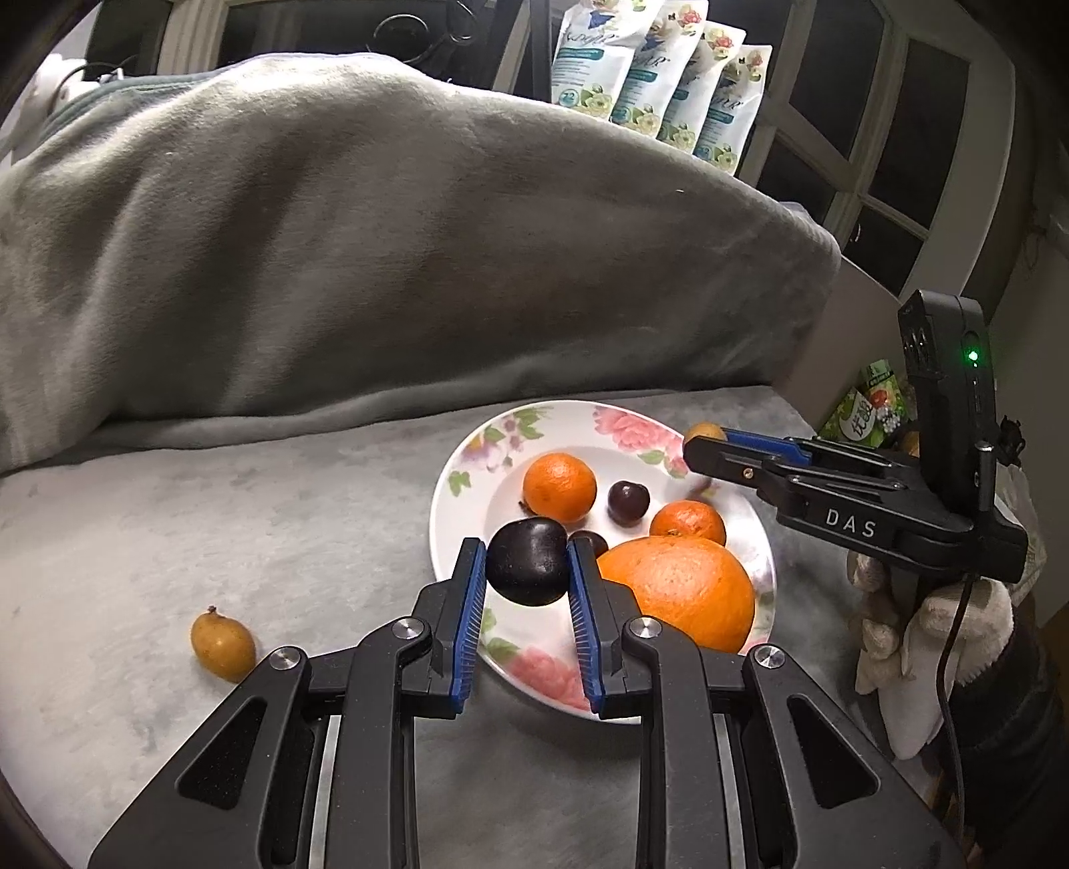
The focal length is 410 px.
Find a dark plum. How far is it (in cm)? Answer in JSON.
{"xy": [527, 562], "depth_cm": 11.0}
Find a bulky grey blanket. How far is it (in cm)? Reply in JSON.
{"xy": [400, 234], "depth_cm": 17.1}
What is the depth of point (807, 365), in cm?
46.0
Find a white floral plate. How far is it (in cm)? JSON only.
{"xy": [467, 462], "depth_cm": 19.4}
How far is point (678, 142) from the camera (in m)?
0.35
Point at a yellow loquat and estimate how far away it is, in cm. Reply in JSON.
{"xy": [222, 646], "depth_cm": 10.8}
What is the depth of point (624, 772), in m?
0.12
